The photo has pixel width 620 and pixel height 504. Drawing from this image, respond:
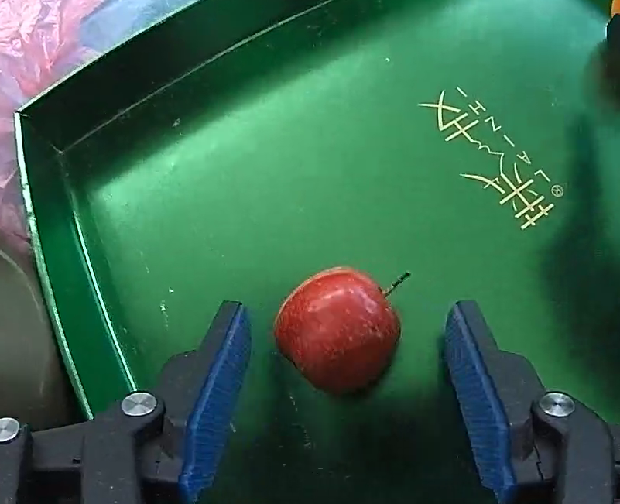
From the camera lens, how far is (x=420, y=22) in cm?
18.7

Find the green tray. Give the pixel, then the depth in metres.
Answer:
(265, 164), 0.174 metres

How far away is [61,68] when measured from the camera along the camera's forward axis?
0.185m

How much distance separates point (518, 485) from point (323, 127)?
0.142 meters

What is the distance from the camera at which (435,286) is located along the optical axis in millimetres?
147

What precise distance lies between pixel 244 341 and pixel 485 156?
4.12 inches

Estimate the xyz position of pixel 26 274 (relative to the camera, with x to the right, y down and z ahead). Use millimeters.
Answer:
(-90, 10, 132)

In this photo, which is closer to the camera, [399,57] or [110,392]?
[110,392]

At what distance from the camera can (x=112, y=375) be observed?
5.58 inches

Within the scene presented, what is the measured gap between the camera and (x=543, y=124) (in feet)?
0.526

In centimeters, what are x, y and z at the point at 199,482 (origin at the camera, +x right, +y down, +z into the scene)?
(-2.0, 4.2, 7.8)

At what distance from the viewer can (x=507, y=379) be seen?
88mm

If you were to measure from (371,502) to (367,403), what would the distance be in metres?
0.031

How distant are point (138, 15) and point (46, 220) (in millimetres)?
123

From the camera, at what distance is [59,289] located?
0.139 meters

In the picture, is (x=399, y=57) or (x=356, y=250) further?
(x=399, y=57)

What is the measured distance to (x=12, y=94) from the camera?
0.590 ft

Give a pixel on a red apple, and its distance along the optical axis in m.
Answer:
(338, 328), 0.120 m

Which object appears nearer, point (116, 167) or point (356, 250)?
point (356, 250)
